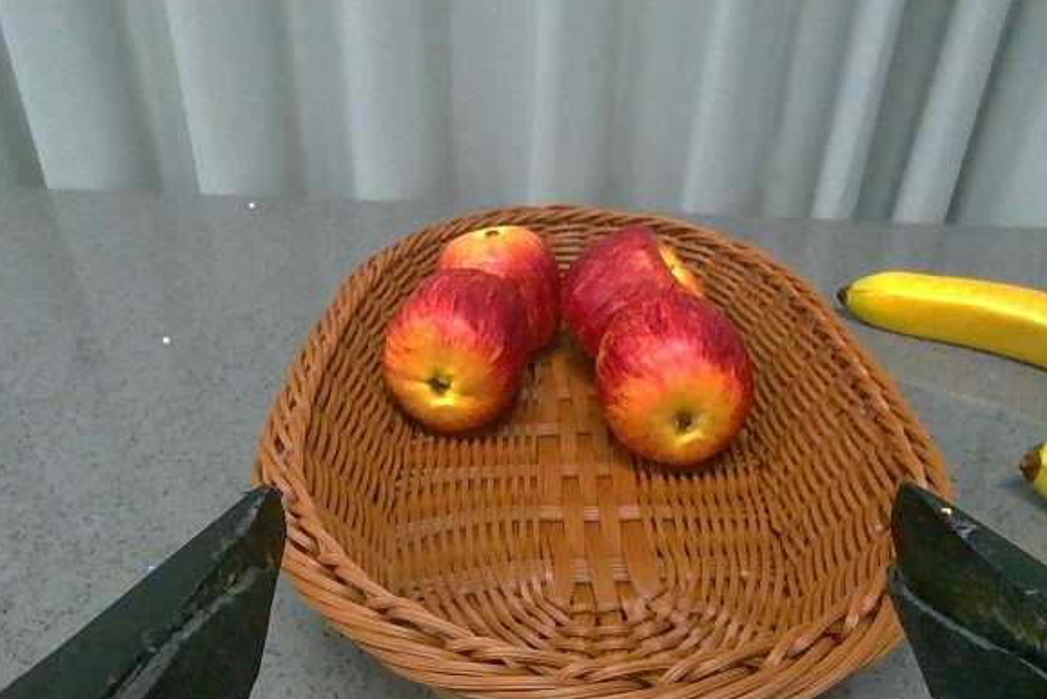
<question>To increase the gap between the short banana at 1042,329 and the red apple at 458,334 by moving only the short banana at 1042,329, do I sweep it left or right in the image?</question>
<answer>right</answer>
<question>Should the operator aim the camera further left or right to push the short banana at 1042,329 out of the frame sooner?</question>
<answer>left</answer>
